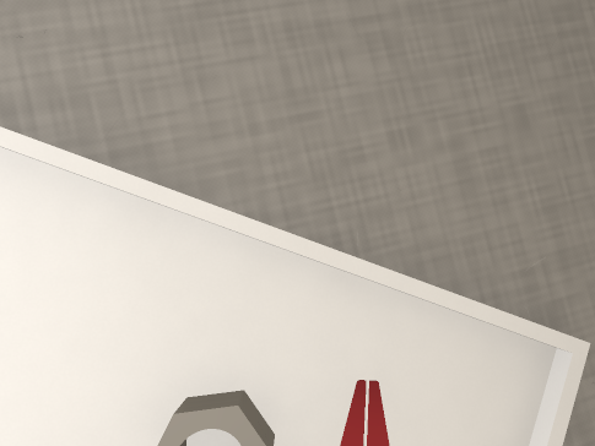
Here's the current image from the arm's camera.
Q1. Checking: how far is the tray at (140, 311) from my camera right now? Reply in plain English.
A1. The depth is 161 mm.

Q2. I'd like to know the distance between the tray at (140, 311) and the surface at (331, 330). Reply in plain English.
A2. Around 64 mm, point to point.

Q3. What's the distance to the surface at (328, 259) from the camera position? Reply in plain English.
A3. 152 mm, roughly.

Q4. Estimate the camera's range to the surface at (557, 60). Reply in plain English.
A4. Approximately 172 mm.

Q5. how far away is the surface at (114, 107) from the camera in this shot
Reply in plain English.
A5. The depth is 170 mm.

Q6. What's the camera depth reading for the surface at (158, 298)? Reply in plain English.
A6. I'd estimate 161 mm.

